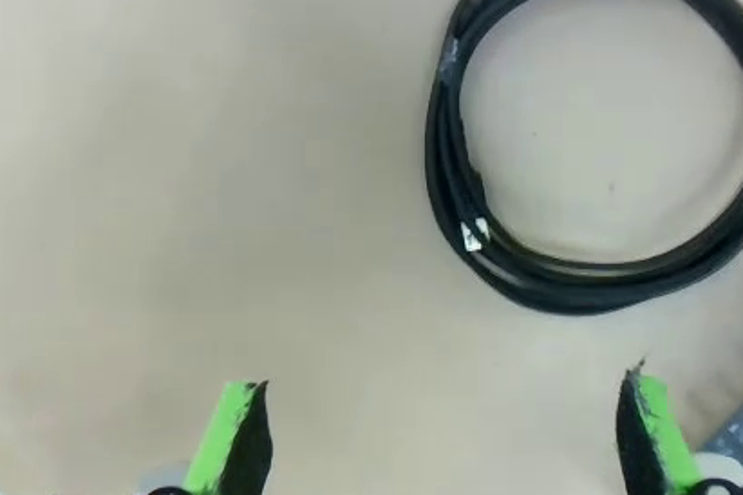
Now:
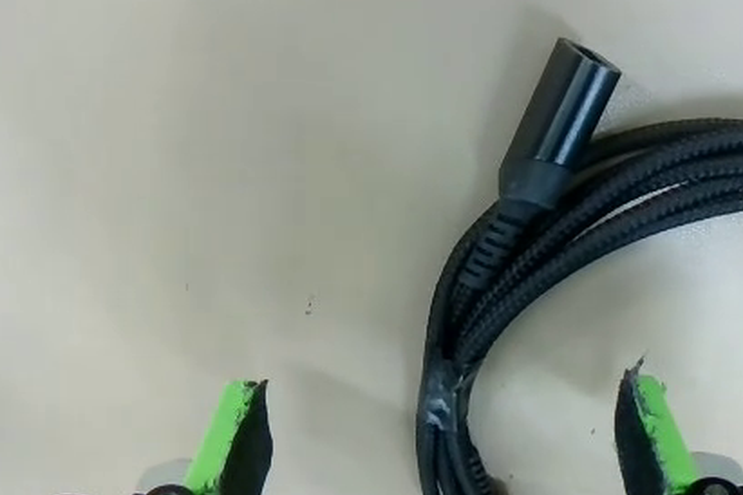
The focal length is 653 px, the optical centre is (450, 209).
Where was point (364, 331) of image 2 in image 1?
[413, 39]
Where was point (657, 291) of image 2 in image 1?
[570, 40]
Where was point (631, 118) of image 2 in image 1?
out of view
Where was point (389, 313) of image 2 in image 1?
[429, 30]
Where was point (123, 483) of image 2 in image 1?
[219, 153]
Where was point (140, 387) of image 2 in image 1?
[267, 70]
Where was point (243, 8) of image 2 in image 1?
out of view
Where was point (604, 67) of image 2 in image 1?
out of view
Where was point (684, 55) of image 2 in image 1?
out of view
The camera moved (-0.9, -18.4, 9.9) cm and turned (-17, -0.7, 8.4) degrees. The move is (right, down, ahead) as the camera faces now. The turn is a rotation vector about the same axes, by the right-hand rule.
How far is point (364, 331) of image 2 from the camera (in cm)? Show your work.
Same point in image 1: (413, 39)
Lens distortion: small
Corrected for the turn = (413, 39) rotated by (17, 0.7, -8.4) degrees = (373, -183)
Disparity in y = -183 - 331 = -514 px
Pixels from centre = -183 - 209 = -392 px
Depth = (focal length * move down - pixels from centre * move ahead) / disparity = (653 * (-18.4) - (-392) * 9.9) / (-514) = (-12015.2 - (-3880.8)) / (-514) = -8134.4 / (-514) = 15.8 cm
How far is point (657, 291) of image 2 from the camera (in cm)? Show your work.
Same point in image 1: (570, 40)
Lens distortion: too large to triangulate
Depth by eye: about 15.0 cm
